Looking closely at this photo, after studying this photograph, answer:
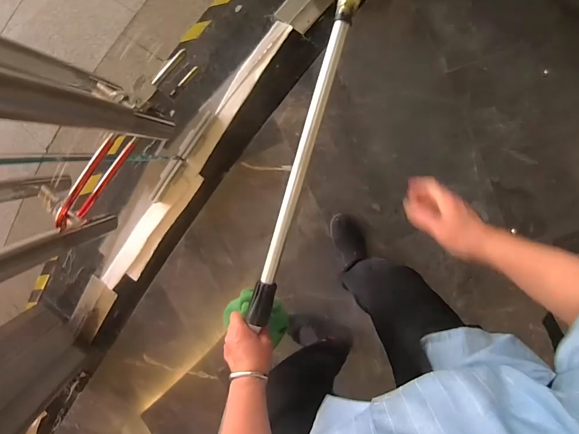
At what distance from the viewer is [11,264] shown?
0.321 meters

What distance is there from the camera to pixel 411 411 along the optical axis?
269 millimetres

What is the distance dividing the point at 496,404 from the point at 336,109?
995 mm

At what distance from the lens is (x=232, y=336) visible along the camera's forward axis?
1.857 ft

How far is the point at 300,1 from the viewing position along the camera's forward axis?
3.456ft

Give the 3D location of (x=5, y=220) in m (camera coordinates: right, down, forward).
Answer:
(-1.111, 0.015, 1.102)

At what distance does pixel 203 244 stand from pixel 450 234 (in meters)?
0.878

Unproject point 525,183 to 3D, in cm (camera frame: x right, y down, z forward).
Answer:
(89.2, -12.5, 116.4)

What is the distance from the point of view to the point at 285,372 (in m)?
0.712

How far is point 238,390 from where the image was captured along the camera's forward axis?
0.498 m

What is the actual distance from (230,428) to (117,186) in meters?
0.900

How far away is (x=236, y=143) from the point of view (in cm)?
112.3

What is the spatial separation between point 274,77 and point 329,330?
862 mm

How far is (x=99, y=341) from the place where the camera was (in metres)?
1.229

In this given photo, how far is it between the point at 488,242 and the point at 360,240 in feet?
2.367

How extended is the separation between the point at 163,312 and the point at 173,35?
0.973m

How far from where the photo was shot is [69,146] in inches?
44.02

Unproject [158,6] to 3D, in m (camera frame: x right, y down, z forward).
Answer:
(-0.462, -0.740, 1.063)
